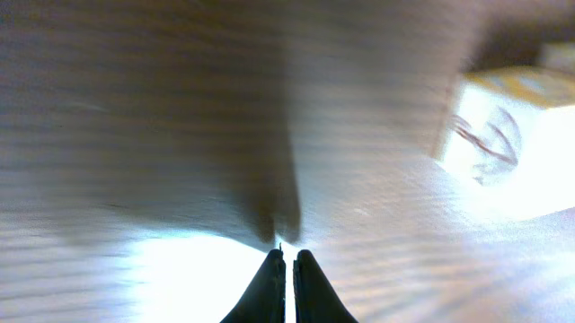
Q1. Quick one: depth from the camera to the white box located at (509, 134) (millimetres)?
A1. It's roughly 79 mm from the lens.

